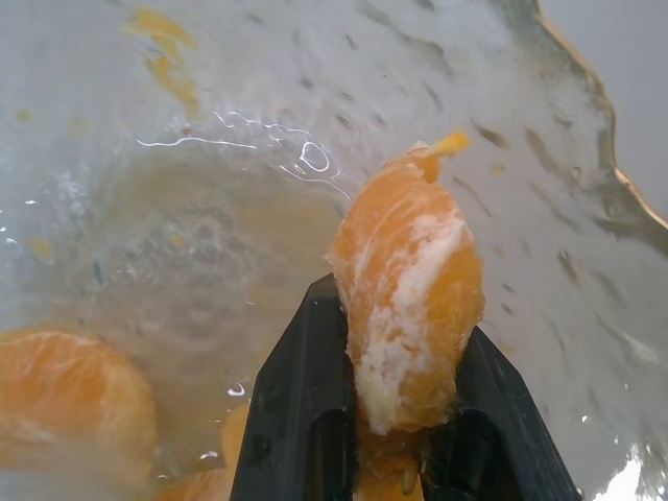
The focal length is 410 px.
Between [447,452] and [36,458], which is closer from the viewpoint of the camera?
[447,452]

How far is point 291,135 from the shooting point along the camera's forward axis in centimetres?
12.8

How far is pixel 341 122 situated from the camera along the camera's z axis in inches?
4.96

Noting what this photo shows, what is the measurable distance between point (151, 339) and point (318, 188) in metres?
0.065

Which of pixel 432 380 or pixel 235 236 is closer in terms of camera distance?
pixel 432 380

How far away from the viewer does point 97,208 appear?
127 millimetres

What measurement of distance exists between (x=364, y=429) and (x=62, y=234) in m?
0.112

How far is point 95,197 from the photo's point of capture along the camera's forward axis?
127 mm

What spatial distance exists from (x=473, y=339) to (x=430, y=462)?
21 millimetres

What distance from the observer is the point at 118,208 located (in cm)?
12.8

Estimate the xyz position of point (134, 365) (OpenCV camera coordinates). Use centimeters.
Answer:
(-5.3, 3.1, 11.1)

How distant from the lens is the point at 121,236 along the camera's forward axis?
0.127 metres

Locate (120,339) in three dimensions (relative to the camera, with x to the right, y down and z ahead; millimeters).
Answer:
(-58, 24, 114)

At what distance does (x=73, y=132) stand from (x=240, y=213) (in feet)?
0.182

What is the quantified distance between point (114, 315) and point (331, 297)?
0.261ft

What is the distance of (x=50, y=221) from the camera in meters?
0.125

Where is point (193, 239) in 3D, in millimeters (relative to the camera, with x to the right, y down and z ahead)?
(-42, -4, 127)

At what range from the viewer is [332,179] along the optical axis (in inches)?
5.01

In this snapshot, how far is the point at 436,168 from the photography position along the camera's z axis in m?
0.076

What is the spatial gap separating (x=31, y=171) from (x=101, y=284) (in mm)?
39
